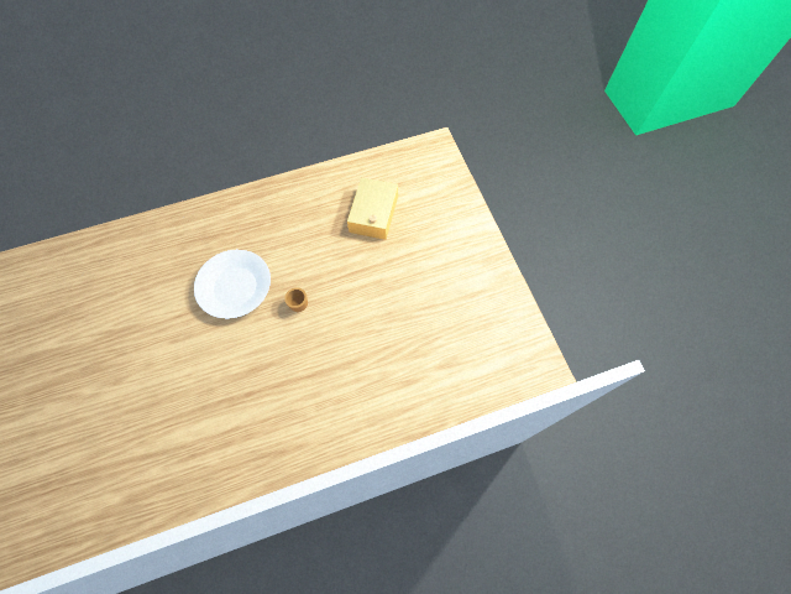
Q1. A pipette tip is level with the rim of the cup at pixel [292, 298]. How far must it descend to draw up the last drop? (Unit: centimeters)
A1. 3 cm.

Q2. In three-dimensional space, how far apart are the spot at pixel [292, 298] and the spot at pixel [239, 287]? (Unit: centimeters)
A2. 13 cm.

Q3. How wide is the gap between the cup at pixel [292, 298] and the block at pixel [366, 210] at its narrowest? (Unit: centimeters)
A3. 19 cm.

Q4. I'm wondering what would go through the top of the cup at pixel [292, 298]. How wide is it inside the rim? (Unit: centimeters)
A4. 4 cm.

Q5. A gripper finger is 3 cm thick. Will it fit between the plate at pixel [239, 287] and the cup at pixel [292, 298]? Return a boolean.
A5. True

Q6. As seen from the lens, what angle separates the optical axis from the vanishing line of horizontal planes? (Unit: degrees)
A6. 66°.

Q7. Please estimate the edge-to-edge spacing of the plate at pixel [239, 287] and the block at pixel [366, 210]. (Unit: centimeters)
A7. 21 cm.

